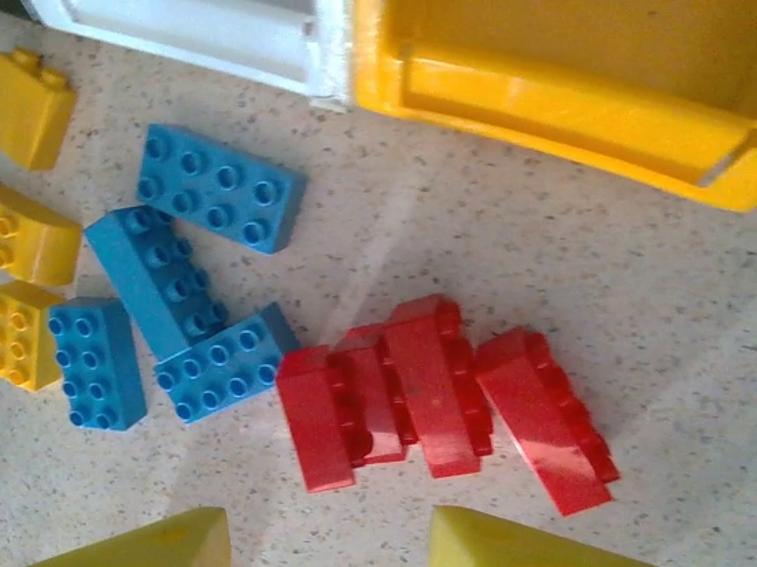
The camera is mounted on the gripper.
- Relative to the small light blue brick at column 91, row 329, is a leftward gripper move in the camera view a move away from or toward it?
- Toward.
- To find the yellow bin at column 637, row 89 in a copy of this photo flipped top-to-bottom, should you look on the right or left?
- Right.
